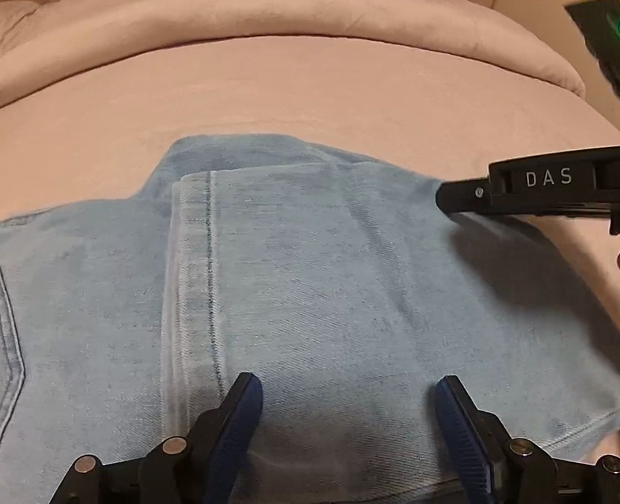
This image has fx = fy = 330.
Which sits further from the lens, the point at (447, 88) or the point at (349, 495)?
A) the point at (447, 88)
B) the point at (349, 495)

A

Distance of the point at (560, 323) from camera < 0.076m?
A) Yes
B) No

B

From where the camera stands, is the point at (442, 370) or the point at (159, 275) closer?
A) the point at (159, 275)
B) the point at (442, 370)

B

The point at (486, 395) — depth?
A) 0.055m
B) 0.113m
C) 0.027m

B

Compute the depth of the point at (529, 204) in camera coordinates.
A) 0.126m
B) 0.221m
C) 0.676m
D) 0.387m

A

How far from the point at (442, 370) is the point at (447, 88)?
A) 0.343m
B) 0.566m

A

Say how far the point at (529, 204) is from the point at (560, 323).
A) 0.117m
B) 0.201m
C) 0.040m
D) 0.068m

D

